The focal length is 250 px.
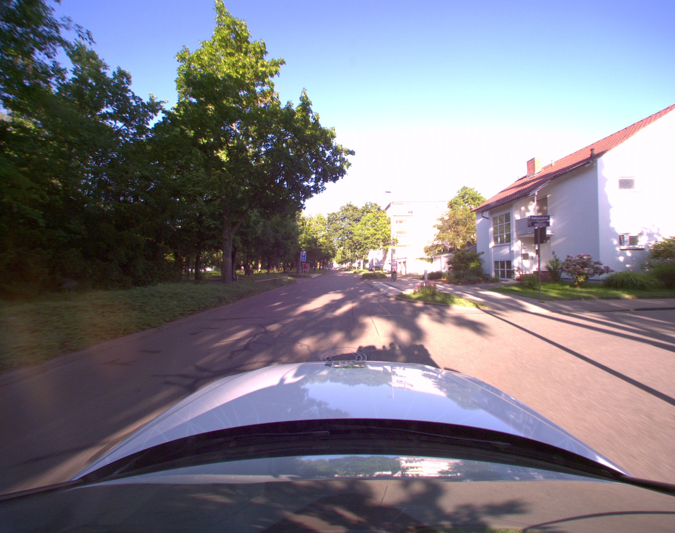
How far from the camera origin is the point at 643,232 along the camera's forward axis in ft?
42.0

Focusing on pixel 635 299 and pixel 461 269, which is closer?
pixel 635 299

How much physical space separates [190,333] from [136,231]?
10.0 m

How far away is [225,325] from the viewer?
268 inches

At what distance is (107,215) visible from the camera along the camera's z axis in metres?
13.2

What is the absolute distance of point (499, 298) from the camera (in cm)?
1054

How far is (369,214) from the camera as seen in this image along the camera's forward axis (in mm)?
31308

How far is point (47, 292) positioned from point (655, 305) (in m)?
22.6

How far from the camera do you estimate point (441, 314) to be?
779cm

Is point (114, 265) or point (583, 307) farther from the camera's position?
point (114, 265)

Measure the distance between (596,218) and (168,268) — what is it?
24.3 m

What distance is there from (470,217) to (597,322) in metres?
36.4

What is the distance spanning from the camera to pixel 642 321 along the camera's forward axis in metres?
6.44

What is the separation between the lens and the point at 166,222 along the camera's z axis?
14710mm

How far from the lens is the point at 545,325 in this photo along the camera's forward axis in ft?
20.3

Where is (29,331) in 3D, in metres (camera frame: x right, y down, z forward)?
(-5.89, 1.24, 4.75)

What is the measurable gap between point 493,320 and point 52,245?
55.2 ft

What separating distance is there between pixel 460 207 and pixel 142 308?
45.2 m

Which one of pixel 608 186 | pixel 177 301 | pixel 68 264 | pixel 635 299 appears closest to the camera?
pixel 177 301

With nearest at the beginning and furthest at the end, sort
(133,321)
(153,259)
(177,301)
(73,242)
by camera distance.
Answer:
(133,321)
(177,301)
(73,242)
(153,259)

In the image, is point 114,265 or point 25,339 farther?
point 114,265

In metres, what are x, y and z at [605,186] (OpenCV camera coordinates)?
(13.33, -3.94, 12.78)

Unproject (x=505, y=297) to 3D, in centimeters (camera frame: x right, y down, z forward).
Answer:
(685, 135, 1057)
